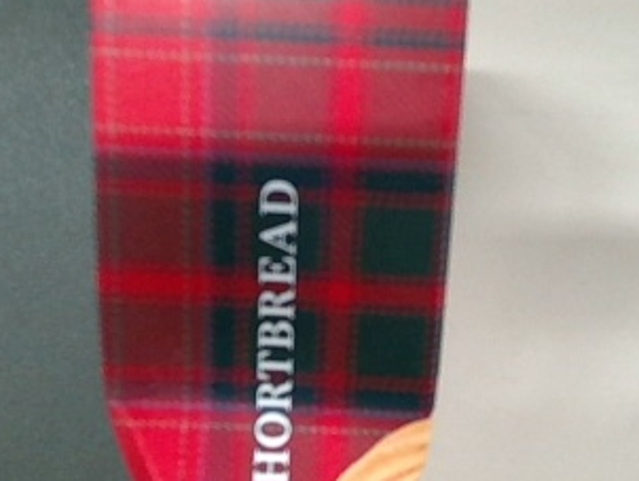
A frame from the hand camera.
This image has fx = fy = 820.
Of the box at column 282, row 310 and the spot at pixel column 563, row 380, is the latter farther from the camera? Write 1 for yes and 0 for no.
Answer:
1
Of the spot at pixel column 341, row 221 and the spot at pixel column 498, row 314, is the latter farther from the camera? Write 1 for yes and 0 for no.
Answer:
1
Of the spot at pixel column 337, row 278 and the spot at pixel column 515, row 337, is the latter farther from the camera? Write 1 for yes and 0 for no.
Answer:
1
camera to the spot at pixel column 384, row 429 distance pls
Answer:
About 8.6 centimetres.
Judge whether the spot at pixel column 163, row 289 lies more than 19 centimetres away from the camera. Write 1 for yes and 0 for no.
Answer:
0
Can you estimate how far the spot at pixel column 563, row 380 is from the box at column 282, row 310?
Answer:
About 19.9 centimetres.
